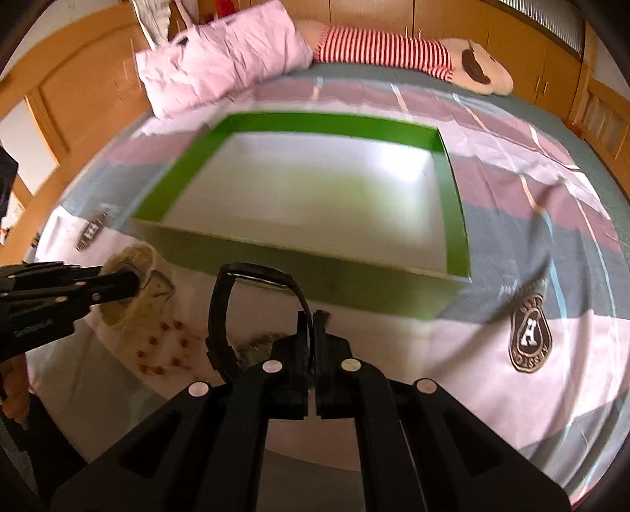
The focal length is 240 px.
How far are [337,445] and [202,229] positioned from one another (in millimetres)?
249

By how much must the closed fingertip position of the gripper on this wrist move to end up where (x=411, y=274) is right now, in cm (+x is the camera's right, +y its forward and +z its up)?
(5.7, 0.3, 2.6)

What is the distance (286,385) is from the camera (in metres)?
0.072

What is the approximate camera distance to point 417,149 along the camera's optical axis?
10.10 inches

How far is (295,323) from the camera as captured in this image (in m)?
0.190

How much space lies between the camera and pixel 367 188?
0.892 feet

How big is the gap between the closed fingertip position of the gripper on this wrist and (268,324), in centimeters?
7.4

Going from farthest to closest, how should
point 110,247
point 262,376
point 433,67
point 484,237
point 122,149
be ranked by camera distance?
point 433,67 > point 122,149 > point 110,247 > point 484,237 > point 262,376

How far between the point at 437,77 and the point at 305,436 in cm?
103.0

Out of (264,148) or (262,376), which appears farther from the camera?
(264,148)

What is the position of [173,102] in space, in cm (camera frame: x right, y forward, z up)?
(-36.4, 46.7, 40.6)

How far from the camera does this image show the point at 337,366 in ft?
0.263

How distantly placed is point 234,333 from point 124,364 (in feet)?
0.421

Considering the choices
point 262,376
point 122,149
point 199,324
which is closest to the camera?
point 262,376

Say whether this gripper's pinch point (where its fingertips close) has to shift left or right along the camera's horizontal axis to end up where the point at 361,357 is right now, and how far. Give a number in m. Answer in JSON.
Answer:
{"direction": "right", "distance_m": 0.037}

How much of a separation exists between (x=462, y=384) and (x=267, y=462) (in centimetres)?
16.1

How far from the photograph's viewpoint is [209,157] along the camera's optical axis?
26.6 centimetres

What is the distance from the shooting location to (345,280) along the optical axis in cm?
15.8

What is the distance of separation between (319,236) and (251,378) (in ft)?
0.588

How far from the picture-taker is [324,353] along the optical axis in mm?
86

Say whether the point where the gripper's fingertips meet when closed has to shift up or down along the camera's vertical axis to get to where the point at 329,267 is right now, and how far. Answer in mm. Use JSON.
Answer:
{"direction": "up", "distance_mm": 30}

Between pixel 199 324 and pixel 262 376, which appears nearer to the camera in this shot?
pixel 262 376

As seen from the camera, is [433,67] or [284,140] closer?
[284,140]

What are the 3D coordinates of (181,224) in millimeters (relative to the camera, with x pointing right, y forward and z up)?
(-145, 243, 35)

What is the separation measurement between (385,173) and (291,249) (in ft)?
0.672

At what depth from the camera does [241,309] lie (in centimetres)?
20.0

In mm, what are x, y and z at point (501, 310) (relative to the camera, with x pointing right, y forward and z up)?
(183, 176, -52)
